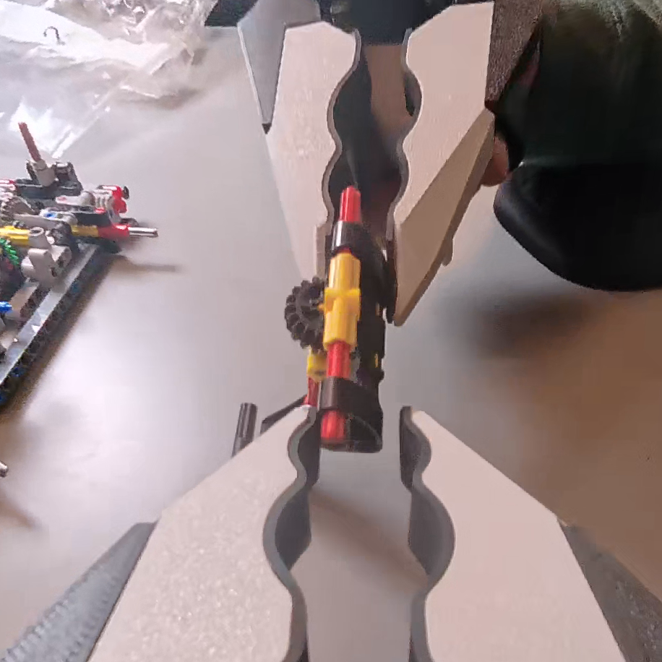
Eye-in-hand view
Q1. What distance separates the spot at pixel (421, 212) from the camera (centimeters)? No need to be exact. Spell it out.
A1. seventeen centimetres

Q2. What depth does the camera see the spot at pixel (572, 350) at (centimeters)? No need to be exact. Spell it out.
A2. twenty-eight centimetres

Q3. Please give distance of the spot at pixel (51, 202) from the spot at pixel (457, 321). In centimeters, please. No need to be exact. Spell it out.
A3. twenty-four centimetres

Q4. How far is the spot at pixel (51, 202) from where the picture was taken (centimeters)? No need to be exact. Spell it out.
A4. thirty-seven centimetres

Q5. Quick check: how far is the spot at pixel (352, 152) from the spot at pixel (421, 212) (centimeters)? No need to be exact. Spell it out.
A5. six centimetres

